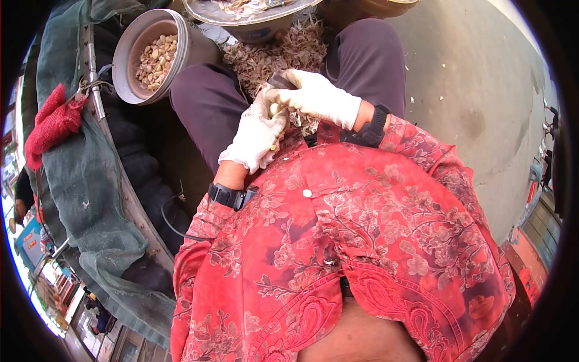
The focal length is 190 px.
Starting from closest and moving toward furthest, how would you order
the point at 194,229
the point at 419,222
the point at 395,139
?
the point at 419,222
the point at 395,139
the point at 194,229

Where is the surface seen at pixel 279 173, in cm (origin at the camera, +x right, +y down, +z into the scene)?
(-0.6, 0.1, 24.1)

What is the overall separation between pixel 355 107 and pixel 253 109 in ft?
0.510

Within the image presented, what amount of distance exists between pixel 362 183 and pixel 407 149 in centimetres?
9.7

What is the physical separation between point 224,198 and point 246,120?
0.423ft

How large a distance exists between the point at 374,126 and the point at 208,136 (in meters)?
0.289

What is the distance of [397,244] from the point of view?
143mm

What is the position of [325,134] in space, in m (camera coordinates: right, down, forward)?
(0.077, -0.071, 0.338)

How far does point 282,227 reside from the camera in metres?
0.194

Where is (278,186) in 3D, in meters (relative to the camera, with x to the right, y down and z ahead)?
(-0.007, 0.018, 0.229)

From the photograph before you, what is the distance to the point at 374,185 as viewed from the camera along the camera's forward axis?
191 mm

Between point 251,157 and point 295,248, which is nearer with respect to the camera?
point 295,248

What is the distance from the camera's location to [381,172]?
20.8 cm

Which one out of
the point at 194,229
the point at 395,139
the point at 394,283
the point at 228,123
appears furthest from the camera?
the point at 228,123

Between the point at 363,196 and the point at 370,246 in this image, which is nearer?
the point at 370,246

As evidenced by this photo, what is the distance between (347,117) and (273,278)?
0.217 meters

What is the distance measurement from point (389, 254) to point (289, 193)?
0.432 feet

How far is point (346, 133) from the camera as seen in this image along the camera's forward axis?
0.292m

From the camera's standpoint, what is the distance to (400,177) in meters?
0.197

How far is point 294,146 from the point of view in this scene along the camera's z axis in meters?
0.323

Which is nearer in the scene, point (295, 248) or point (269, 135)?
point (295, 248)

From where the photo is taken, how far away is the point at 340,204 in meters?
0.200

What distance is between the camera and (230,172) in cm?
27.9
